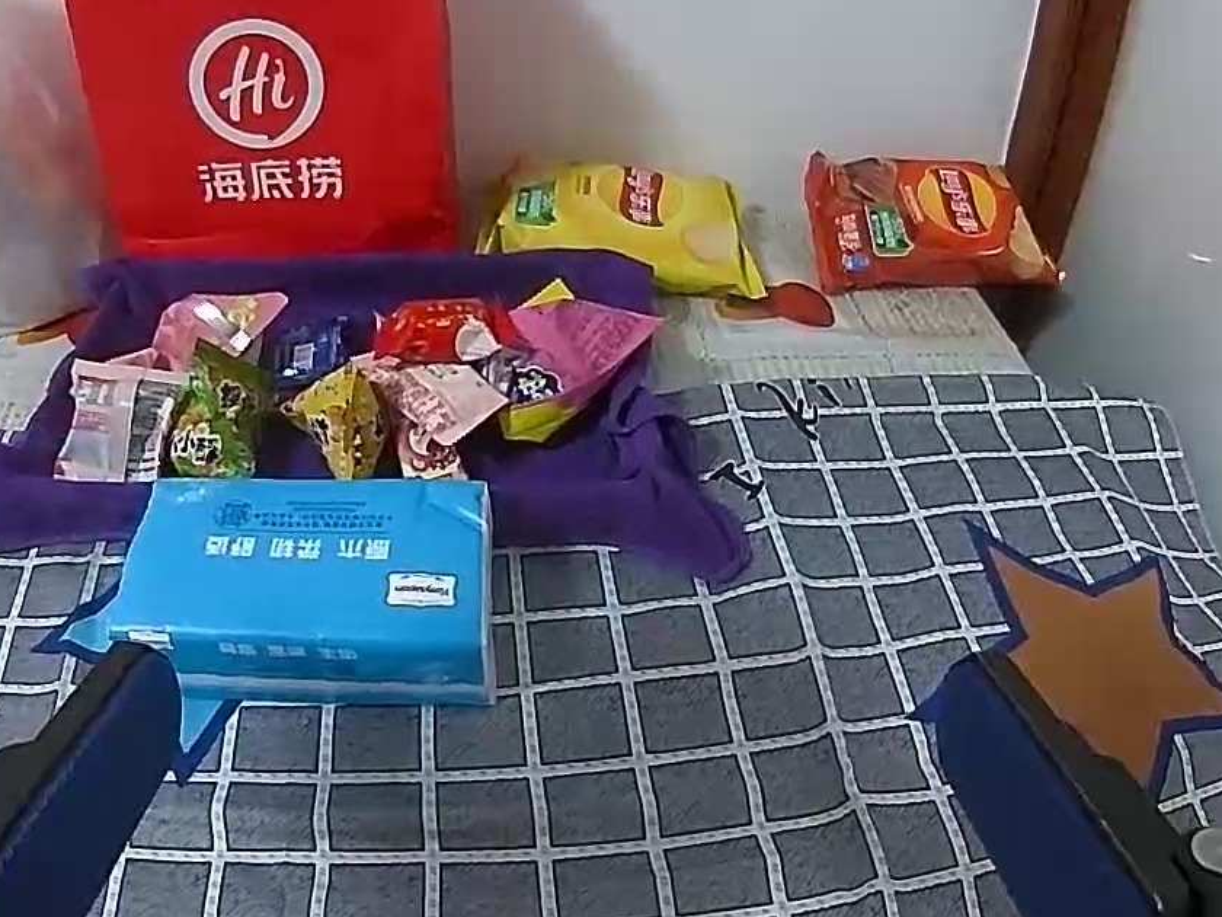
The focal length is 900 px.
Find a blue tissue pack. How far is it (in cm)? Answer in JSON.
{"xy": [310, 601], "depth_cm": 33.3}
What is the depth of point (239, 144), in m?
0.514
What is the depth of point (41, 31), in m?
0.538
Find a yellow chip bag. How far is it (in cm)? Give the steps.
Pixel: (630, 223)
Opposite edges: (495, 211), (744, 242)
Apparent span = sqrt((744 - 495)^2 + (242 - 211)^2) = 251 px
Physical span ≈ 17.0 cm
Distance = focal length * physical span / apparent span = 900 * 17.0 / 251 = 61.0 cm
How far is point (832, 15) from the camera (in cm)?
60.0
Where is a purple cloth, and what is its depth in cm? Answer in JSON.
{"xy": [34, 499], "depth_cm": 39.5}
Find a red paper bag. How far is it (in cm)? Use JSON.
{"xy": [259, 63], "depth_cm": 48.1}
